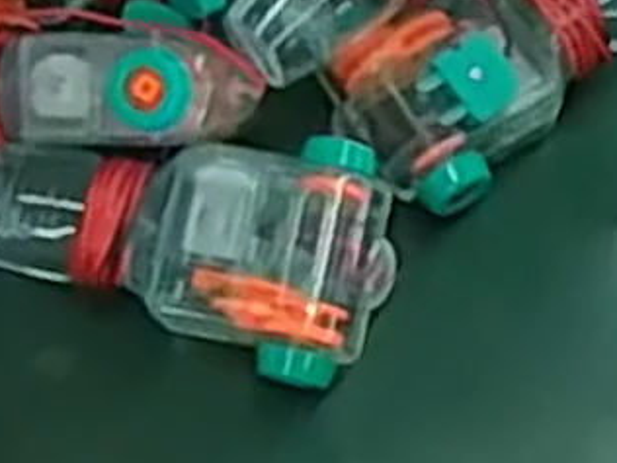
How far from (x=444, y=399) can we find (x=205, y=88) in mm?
107

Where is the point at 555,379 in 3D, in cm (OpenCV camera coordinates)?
(6.9, 4.1, 41.7)

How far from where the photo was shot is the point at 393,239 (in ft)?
1.346

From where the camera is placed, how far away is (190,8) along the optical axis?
16.86 inches

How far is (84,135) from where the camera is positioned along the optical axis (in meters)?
0.401

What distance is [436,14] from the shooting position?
1.413 ft

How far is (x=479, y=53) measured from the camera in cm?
40.5

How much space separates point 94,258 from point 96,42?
56mm

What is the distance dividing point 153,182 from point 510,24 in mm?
111

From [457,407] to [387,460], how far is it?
0.025 m

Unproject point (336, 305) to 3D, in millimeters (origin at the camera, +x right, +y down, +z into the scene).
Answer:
(8, 19, 396)

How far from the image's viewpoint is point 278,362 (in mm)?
394

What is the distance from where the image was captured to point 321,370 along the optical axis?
39.7cm

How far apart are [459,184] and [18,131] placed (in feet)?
0.397

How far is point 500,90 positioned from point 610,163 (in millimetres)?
52

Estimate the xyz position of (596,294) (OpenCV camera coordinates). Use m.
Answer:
(0.082, 0.018, 0.424)

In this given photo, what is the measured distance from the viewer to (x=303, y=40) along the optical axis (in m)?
0.408

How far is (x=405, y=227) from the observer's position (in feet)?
1.391
